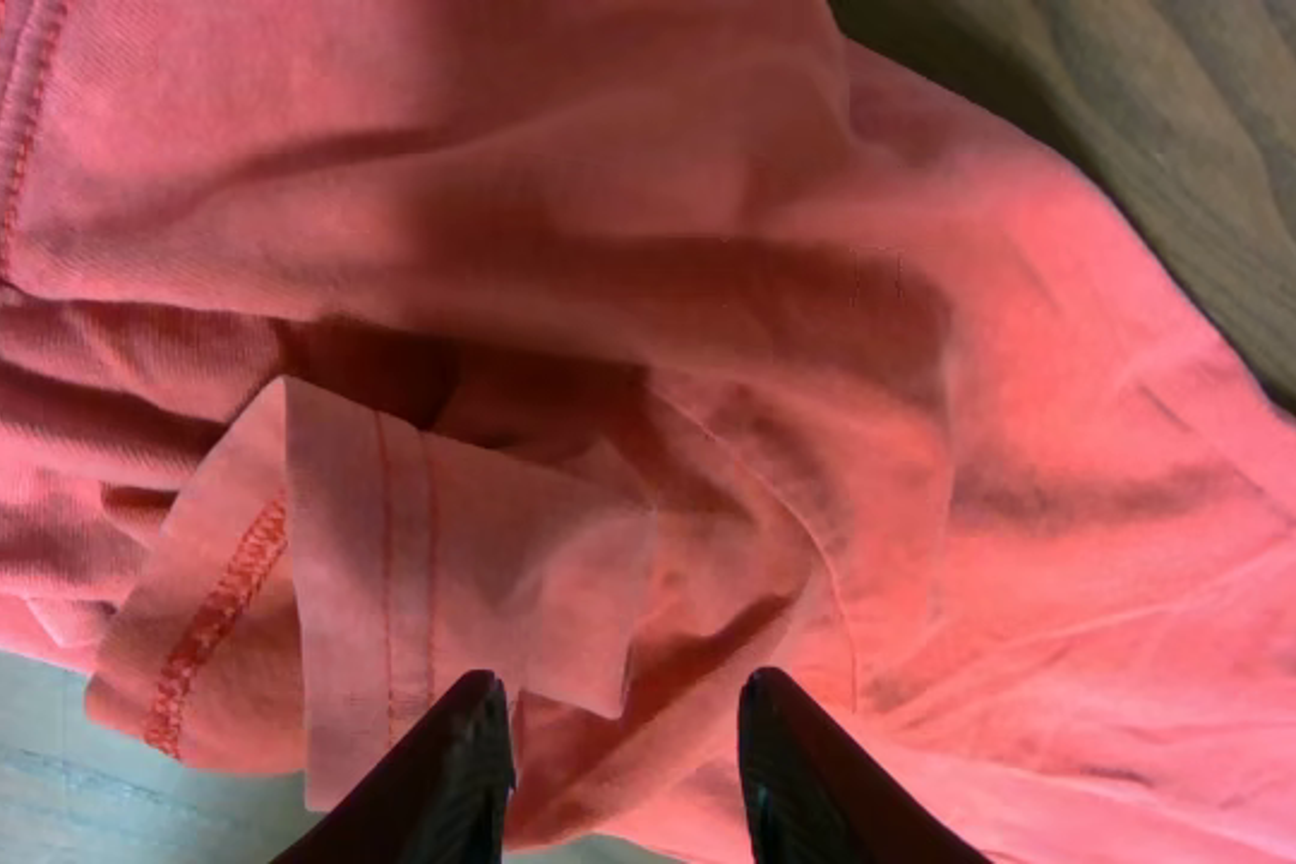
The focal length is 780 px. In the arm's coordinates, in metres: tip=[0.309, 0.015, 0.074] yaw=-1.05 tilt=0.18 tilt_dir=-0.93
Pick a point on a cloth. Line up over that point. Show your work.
Cloth: pixel (541, 339)
Spot straight below the gripper: (566, 490)
Error right in the picture ≈ -0.002 m
Error up in the picture ≈ 0.023 m
Picture right, in the arm's axes = (cos(yaw), sin(yaw)) = (cos(-1.05), sin(-1.05)) = (0.498, -0.867)
Picture up, in the arm's axes = (-sin(yaw), cos(yaw)) = (0.867, 0.498)
Move = error right × picture right + error up × picture up = -0.002 × (0.498, -0.867) + 0.023 × (0.867, 0.498) = (0.019, 0.013) m
Target = tip + move = (0.309, 0.015) + (0.019, 0.013) = (0.328, 0.028) m
Length of the move = √(0.019² + 0.013²) = 0.023 m
Lined up to begin with (within 0.02 m)? 0.023 ≥ 0.02, so no
